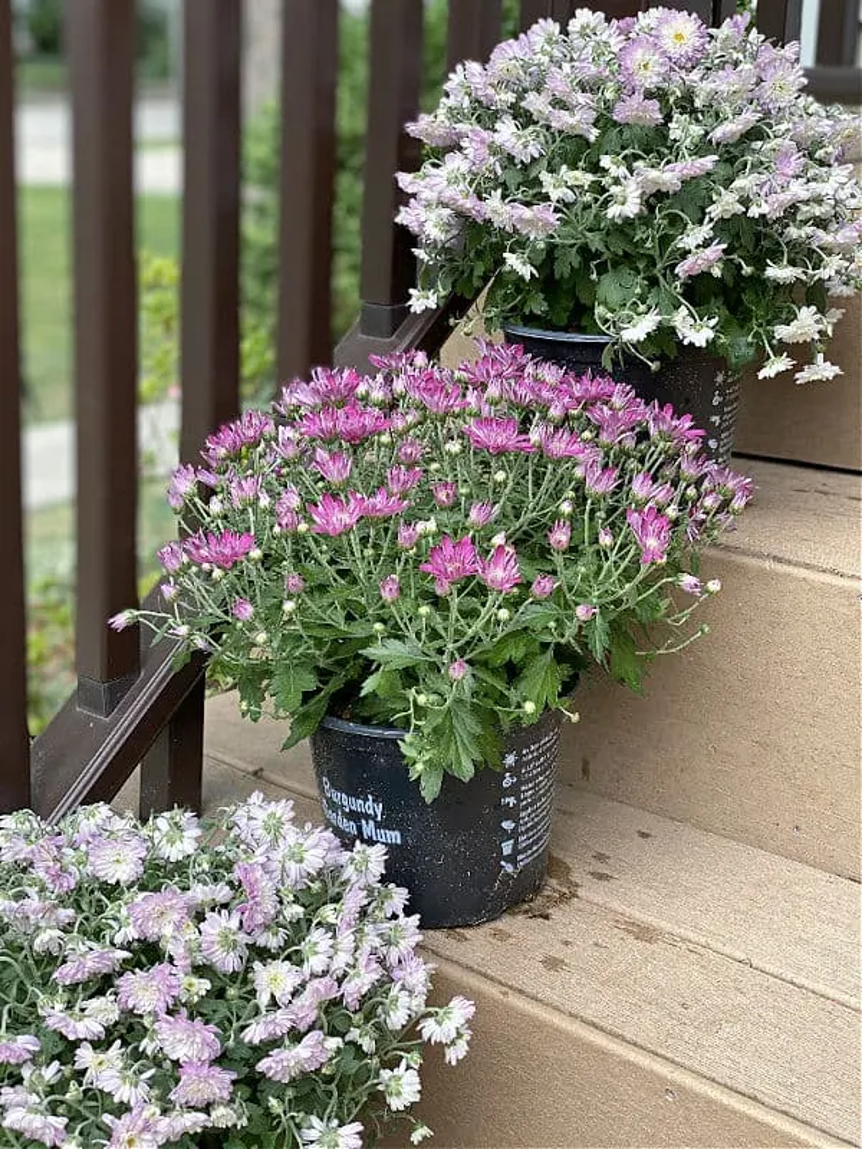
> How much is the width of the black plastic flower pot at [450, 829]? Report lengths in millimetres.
192 mm.
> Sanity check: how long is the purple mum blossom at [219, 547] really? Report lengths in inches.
2.0 in.
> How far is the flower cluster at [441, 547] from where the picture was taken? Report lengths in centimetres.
159.0 cm.
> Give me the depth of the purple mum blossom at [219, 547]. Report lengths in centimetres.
165.1 cm.
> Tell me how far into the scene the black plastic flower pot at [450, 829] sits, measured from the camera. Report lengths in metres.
1.719 m.
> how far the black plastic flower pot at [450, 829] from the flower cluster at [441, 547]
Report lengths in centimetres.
25.4 cm.
